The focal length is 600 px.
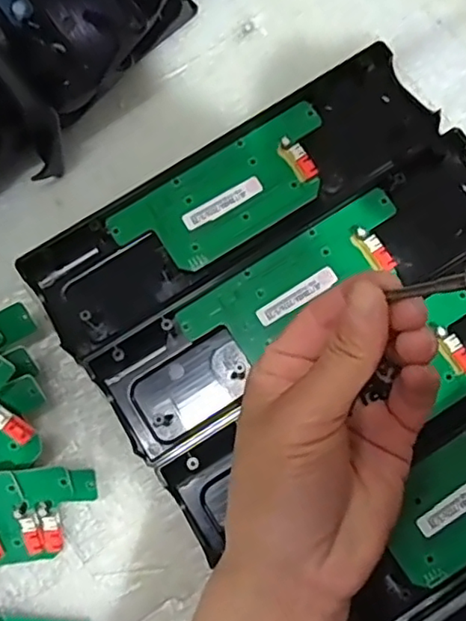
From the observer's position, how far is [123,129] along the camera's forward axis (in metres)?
0.368

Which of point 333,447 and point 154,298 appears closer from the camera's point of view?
point 333,447

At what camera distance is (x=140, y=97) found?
1.221 ft

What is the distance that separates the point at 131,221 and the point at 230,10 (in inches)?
6.08

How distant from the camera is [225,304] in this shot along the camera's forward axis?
333mm

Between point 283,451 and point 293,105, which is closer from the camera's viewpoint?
point 283,451

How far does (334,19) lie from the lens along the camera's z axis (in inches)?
14.91

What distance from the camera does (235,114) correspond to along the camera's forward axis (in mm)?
366

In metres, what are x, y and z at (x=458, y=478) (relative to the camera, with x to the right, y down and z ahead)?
(0.119, 0.088, 0.312)

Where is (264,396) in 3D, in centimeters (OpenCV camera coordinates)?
(1.2, 3.3, 23.1)

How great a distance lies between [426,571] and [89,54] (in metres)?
0.327

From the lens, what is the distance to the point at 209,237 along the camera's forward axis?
341 millimetres

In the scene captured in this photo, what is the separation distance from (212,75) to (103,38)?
7.4cm

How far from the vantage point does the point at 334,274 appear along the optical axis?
334 mm

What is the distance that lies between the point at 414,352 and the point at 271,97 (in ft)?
0.743

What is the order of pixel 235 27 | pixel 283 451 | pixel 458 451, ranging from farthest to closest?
pixel 235 27
pixel 458 451
pixel 283 451

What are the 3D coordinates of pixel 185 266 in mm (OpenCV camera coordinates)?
(-27, -25, 338)

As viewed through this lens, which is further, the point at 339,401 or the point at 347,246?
the point at 347,246

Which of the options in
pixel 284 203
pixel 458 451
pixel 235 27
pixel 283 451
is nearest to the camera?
pixel 283 451

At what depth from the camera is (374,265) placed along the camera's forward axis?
1.093 ft

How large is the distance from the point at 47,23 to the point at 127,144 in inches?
3.01

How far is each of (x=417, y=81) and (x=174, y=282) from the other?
19.2cm

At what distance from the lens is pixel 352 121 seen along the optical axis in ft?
1.175
